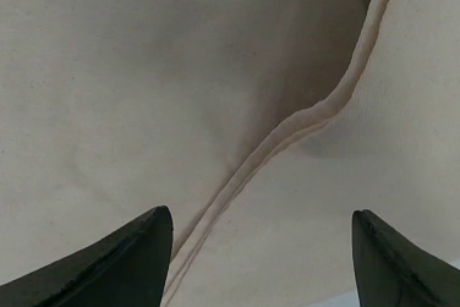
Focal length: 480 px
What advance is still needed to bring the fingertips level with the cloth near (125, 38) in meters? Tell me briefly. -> Looks like 0.068 metres.
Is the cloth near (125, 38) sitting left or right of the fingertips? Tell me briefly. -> I'd say left.
